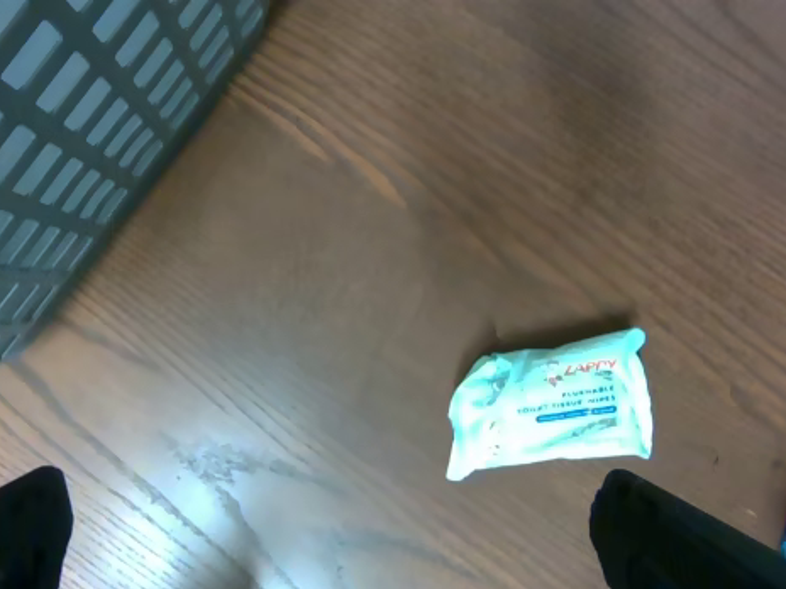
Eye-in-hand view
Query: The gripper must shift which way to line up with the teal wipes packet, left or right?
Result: right
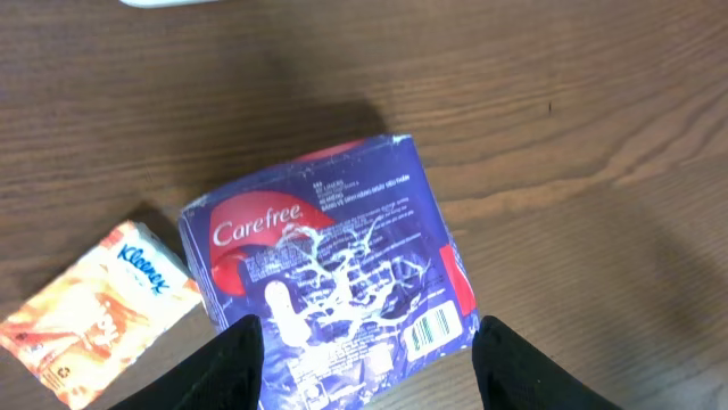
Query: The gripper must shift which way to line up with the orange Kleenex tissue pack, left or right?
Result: left
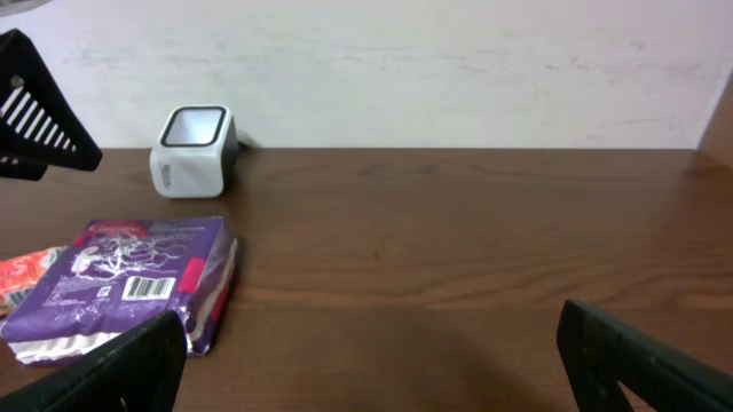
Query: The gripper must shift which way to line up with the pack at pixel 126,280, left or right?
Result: left
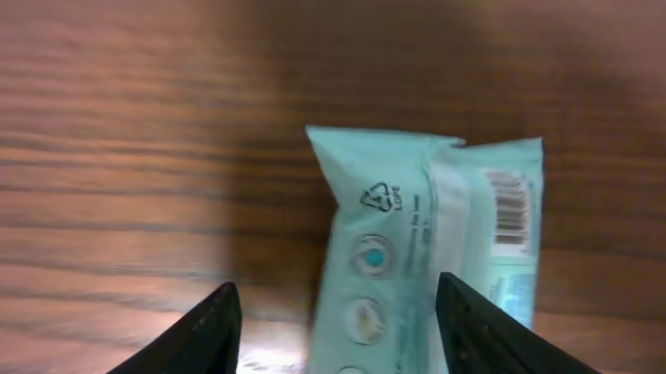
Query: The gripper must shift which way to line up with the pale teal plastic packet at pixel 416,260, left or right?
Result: right
